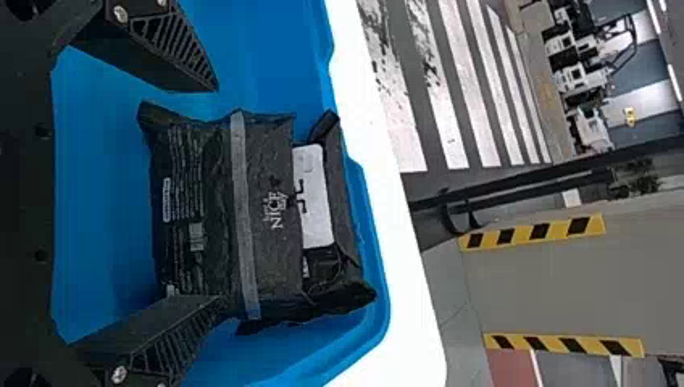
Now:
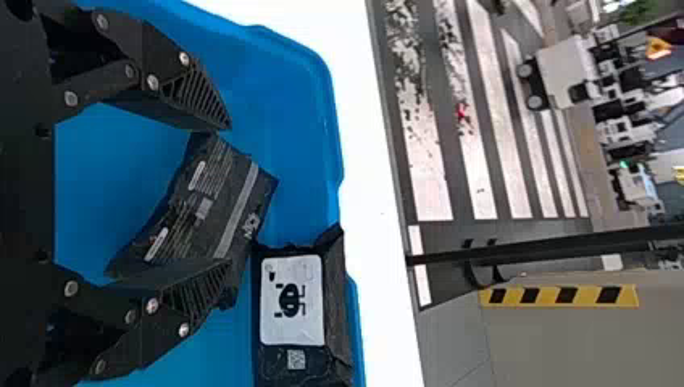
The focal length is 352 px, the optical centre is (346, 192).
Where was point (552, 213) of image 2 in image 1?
[519, 160]
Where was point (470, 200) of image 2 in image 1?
[442, 150]
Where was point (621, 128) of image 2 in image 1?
[577, 75]
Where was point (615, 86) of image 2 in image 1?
[569, 33]
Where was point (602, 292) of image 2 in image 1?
[572, 224]
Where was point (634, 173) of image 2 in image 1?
[590, 117]
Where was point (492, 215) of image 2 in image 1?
[464, 164]
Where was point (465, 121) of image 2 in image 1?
[431, 72]
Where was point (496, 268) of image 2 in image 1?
[471, 214]
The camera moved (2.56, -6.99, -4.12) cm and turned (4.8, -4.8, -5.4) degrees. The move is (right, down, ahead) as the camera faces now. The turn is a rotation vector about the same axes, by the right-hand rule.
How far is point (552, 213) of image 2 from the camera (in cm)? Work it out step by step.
In image 1: (519, 160)
Lens distortion: small
With the camera's turn undone = (519, 160) rotated by (-4.8, 4.8, 5.4) degrees = (558, 207)
Disparity in x = 558 - 552 = 6 px, too small to triangulate
Estimated depth ~ 392.5 cm
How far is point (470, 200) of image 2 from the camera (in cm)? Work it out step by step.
In image 1: (442, 150)
Lens distortion: small
With the camera's turn undone = (442, 150) rotated by (-4.8, 4.8, 5.4) degrees = (476, 190)
Disparity in y = 190 - 200 = -10 px
Pixels from centre = 190 - 192 = -2 px
Depth = (focal length * move down - pixels from centre * move ahead) / disparity = (352 * (-6.99) - (-2) * (-4.12)) / (-10) = (-2460.48 - 8.24) / (-10) = -2468.72 / (-10) = 246.9 cm
